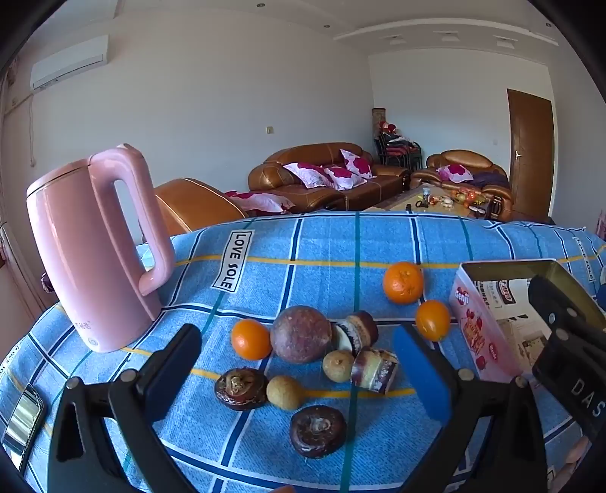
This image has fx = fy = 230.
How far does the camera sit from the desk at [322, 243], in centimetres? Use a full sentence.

The distance between the lens and the desk at [322, 243] is 29.1 centimetres.

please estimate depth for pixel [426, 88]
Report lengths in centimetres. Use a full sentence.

The range from the camera to pixel [426, 88] is 275.1 centimetres.

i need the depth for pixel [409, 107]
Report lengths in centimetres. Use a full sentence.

Relative to the camera, pixel [409, 107] sits at a depth of 315.8 centimetres.

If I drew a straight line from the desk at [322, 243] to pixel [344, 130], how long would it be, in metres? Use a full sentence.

Between the desk at [322, 243] and pixel [344, 130], the distance is 3.644 metres.

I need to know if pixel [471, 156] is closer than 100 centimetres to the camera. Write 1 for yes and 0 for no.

0

